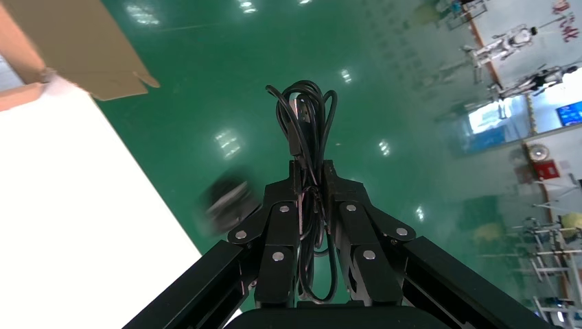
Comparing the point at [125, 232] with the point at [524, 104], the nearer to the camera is the point at [125, 232].
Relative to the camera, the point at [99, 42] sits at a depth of 18.9 in.
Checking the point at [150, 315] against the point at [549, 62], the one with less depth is the point at [150, 315].
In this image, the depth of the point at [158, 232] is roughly 16.9 in.
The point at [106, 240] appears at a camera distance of 15.0 in.
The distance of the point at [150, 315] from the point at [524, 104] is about 206.1 in.
